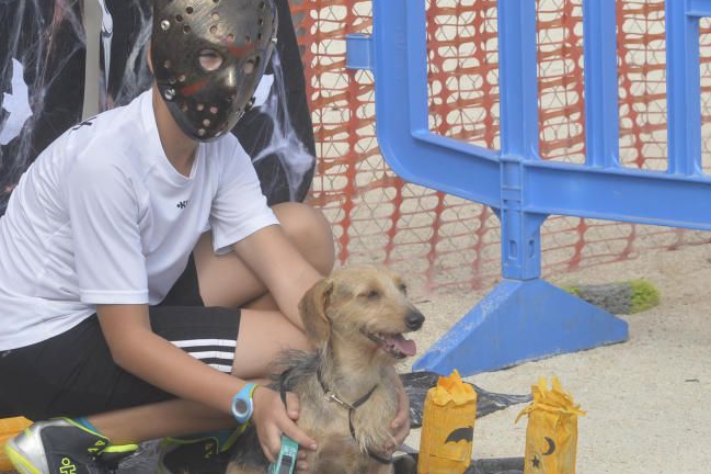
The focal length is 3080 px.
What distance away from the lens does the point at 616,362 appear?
1169 cm

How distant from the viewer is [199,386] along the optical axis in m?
8.08

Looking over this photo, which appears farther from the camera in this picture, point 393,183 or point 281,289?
point 393,183

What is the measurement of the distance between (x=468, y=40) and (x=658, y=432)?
5758 mm

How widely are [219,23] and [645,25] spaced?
949 cm

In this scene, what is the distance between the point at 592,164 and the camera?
11751 mm

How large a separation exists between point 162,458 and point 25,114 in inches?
56.6

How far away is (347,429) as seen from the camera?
793cm

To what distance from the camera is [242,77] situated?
26.7 ft

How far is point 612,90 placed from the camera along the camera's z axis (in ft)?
38.5

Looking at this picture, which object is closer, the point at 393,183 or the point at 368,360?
the point at 368,360

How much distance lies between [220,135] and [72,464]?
1.07 meters

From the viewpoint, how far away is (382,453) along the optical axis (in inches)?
315

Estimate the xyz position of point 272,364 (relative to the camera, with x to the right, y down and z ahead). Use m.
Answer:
(-0.23, 0.36, 8.63)

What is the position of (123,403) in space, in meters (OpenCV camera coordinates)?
(-0.66, 0.47, 8.78)

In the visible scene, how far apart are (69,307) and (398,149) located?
3990 millimetres

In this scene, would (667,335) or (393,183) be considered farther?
(393,183)

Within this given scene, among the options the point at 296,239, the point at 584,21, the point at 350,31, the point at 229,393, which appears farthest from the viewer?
the point at 350,31

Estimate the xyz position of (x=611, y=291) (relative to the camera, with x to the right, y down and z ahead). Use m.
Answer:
(1.10, 0.23, 13.24)

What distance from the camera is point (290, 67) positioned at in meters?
11.8

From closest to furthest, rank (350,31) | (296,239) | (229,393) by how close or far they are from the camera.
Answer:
(229,393), (296,239), (350,31)

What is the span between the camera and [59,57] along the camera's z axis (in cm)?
1036

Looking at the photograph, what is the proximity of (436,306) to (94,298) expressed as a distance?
560cm
